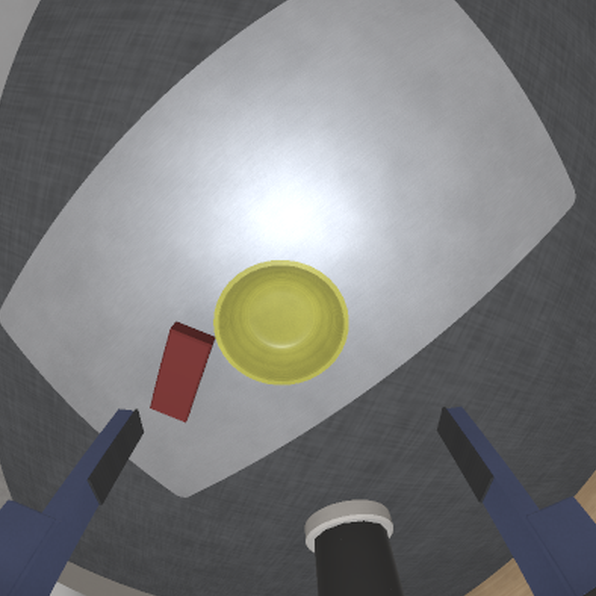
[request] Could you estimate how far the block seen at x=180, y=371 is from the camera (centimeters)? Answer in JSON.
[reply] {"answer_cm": 20.9}
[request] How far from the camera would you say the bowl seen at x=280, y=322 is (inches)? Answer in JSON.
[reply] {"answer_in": 8.4}
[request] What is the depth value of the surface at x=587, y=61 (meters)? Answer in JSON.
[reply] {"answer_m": 0.160}
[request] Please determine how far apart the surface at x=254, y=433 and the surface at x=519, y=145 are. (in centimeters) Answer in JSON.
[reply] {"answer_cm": 29.6}
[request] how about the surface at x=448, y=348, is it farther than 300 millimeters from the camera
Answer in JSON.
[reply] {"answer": false}
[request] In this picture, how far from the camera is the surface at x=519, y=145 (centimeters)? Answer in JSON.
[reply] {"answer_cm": 18.6}
